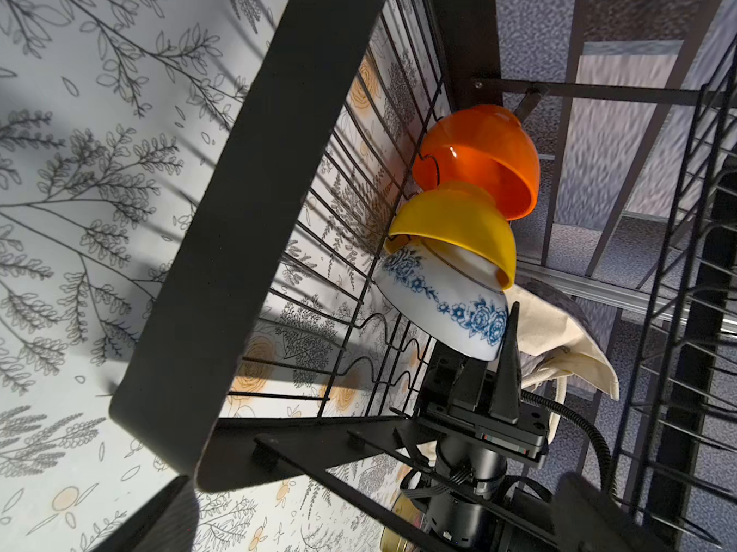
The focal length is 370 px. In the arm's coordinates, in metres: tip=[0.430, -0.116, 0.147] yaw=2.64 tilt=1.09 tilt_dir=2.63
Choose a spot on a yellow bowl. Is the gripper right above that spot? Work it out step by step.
Yellow bowl: at (460, 228)
Spot straight below the gripper: (172, 386)
Gap right in the picture ≈ 0.188 m
Gap up in the picture ≈ 0.003 m
Picture right, in the arm's axes = (cos(yaw), sin(yaw)) = (cos(2.64), sin(2.64)) = (-0.877, 0.481)
Picture up, in the arm's axes = (-sin(yaw), cos(yaw)) = (-0.481, -0.877)
Move = gap right * picture right + gap up * picture up = 0.188 * (-0.877, 0.481) + 0.003 * (-0.481, -0.877) = (-0.166, 0.088) m
Target = tip + move = (0.430, -0.116) + (-0.166, 0.088) = (0.264, -0.028) m
Length of the move = sqrt((-0.166)^2 + 0.088^2) = 0.188 m
Lined up (within 0.02 m)? 0.188 >= 0.02, so no
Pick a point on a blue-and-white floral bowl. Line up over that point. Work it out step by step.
Blue-and-white floral bowl: at (449, 307)
Spot straight below the gripper: (172, 386)
Gap right in the picture ≈ 0.150 m
Gap up in the picture ≈ -0.034 m, after correcting for the viewing angle (in raw pixels, the point is above the landing spot)
Picture right, in the arm's axes = (cos(yaw), sin(yaw)) = (cos(2.64), sin(2.64)) = (-0.877, 0.481)
Picture up, in the arm's axes = (-sin(yaw), cos(yaw)) = (-0.481, -0.877)
Move = gap right * picture right + gap up * picture up = 0.150 * (-0.877, 0.481) + (-0.034) * (-0.481, -0.877) = (-0.115, 0.102) m
Target = tip + move = (0.430, -0.116) + (-0.115, 0.102) = (0.315, -0.014) m
Length of the move = sqrt((-0.115)^2 + 0.102^2) = 0.154 m
Already lined up (within 0.02 m)? 0.154 >= 0.02, so no
